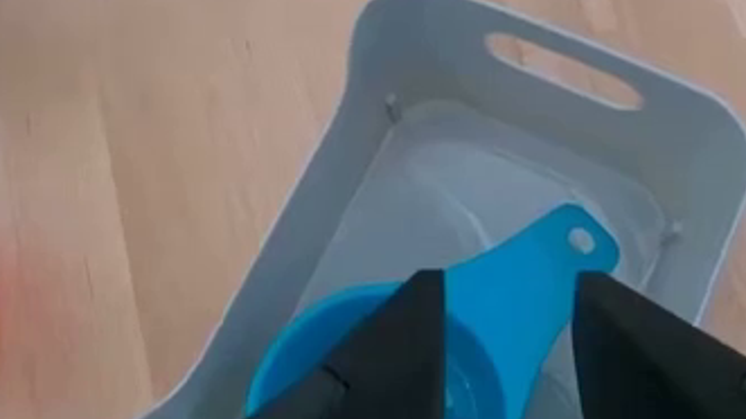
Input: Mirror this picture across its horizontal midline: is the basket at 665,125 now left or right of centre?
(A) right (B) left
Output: A
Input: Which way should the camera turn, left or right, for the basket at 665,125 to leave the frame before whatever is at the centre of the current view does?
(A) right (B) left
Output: B
